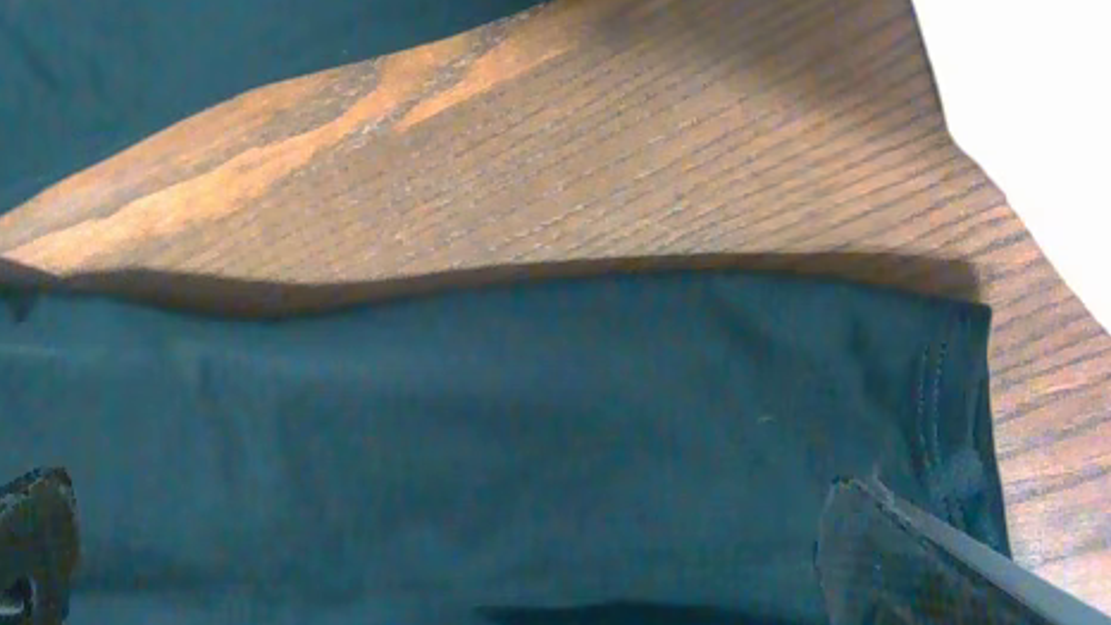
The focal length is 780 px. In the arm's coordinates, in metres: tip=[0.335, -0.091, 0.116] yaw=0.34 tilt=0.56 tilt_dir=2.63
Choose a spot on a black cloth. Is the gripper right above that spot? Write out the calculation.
Black cloth: pixel (470, 485)
Where the gripper would land: (624, 374)
Offset right in the picture ≈ -0.044 m
Offset up in the picture ≈ -0.037 m
Picture right, in the arm's axes = (cos(yaw), sin(yaw)) = (cos(0.34), sin(0.34)) = (0.943, 0.333)
Picture up, in the arm's axes = (-sin(yaw), cos(yaw)) = (-0.333, 0.943)
Move = offset right * picture right + offset up * picture up = -0.044 * (0.943, 0.333) + (-0.037) * (-0.333, 0.943) = (-0.029, -0.050) m
Goal = tip + move = (0.335, -0.091) + (-0.029, -0.050) = (0.306, -0.141) m
Distance to move = sqrt((-0.029)^2 + (-0.050)^2) = 0.058 m
Lined up (within 0.02 m)? 0.058 >= 0.02, so no
